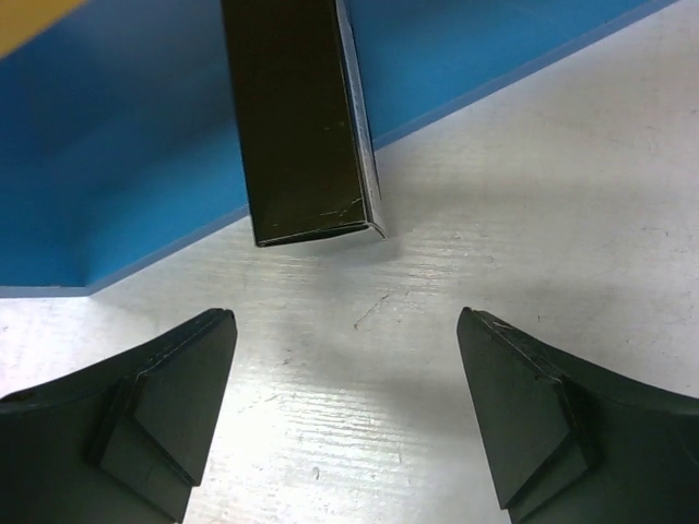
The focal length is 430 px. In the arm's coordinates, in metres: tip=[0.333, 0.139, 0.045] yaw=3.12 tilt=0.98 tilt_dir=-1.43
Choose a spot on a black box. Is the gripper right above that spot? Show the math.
Black box: pixel (311, 182)
Where the gripper would land: (362, 311)
Gap right in the picture: about -0.005 m
Gap up in the picture: about 0.043 m
Picture right, in the arm's axes = (cos(yaw), sin(yaw)) = (cos(3.12), sin(3.12)) = (-1.000, 0.022)
Picture up, in the arm's axes = (-sin(yaw), cos(yaw)) = (-0.022, -1.000)
Move = gap right * picture right + gap up * picture up = -0.005 * (-1.000, 0.022) + 0.043 * (-0.022, -1.000) = (0.004, -0.043) m
New position = tip + move = (0.333, 0.139) + (0.004, -0.043) = (0.337, 0.096) m
Distance to move = sqrt(0.004^2 + (-0.043)^2) = 0.043 m
Lined up (within 0.02 m)? 0.043 >= 0.02, so no
